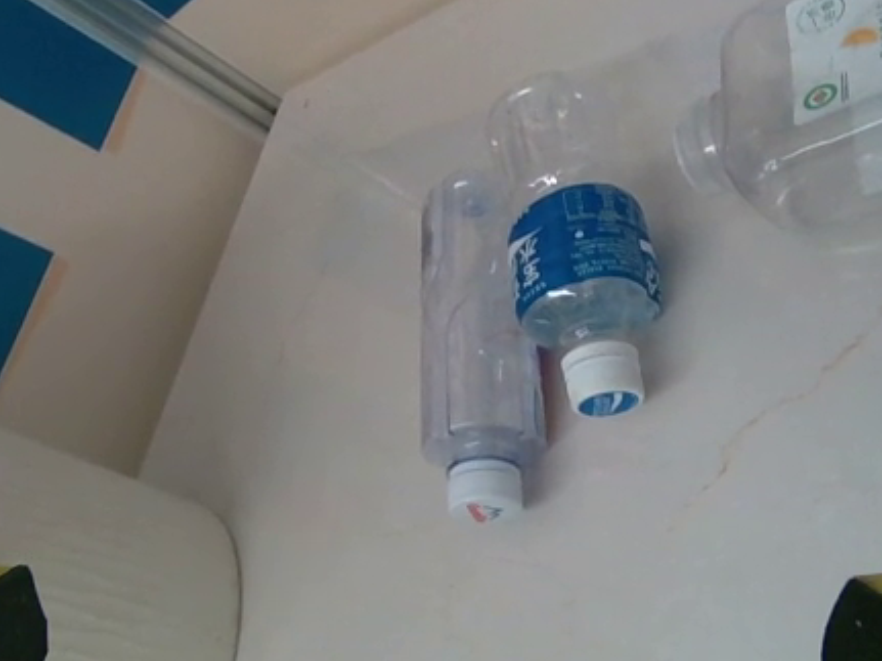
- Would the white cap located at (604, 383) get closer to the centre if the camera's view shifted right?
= yes
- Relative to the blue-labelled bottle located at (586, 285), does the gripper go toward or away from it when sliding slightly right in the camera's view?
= toward
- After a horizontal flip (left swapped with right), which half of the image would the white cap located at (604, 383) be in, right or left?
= left
